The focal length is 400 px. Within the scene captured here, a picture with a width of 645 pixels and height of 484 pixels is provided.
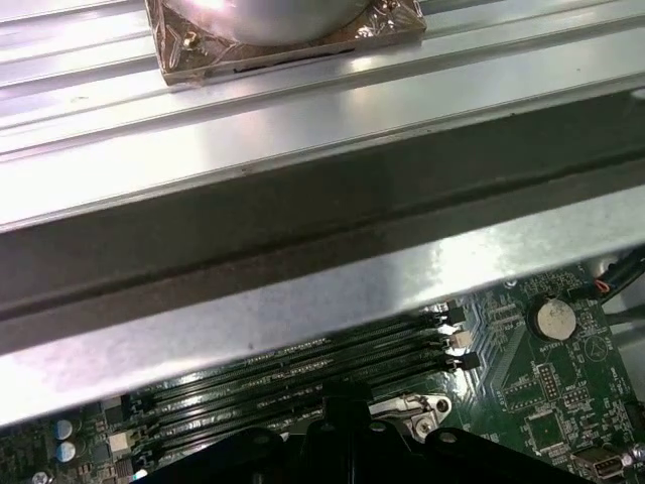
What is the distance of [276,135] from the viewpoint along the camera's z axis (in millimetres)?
233

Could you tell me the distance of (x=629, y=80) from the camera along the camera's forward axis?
0.253m

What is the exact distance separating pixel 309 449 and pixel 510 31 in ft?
0.902

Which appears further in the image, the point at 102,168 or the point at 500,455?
the point at 102,168

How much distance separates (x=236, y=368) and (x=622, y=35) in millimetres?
317

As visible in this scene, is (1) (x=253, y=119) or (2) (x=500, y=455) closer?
(2) (x=500, y=455)

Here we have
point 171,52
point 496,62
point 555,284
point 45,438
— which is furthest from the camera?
point 496,62

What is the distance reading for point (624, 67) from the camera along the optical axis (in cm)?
25.5

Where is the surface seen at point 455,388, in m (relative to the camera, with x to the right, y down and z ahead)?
(0.063, 0.068, 0.190)

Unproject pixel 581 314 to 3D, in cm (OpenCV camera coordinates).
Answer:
(13.2, 3.4, 20.2)

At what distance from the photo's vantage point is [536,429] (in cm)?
19.0

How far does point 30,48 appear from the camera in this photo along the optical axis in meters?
0.230

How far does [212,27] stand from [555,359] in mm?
256

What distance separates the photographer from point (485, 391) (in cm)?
19.1

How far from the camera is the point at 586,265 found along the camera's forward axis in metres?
0.209

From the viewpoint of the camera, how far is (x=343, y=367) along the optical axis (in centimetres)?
18.5

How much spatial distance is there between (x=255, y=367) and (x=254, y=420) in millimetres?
23
